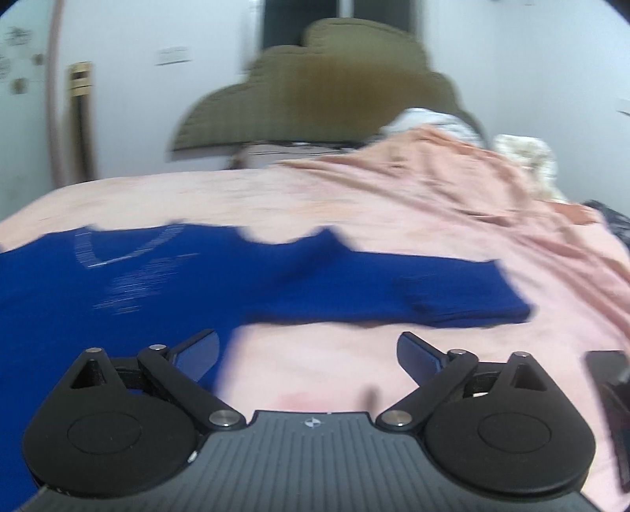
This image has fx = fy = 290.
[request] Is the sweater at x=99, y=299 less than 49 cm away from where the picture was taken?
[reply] yes
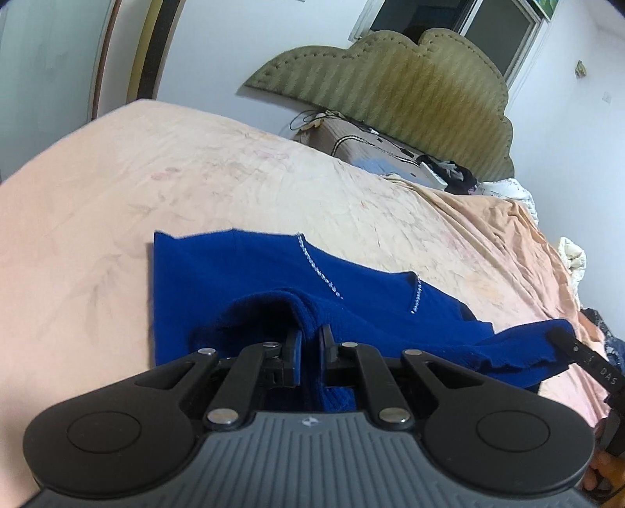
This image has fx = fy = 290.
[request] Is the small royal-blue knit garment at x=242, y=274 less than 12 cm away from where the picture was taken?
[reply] no
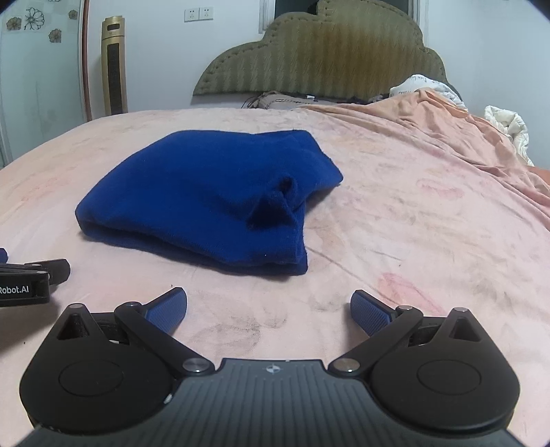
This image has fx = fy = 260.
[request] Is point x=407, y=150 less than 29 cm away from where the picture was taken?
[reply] no
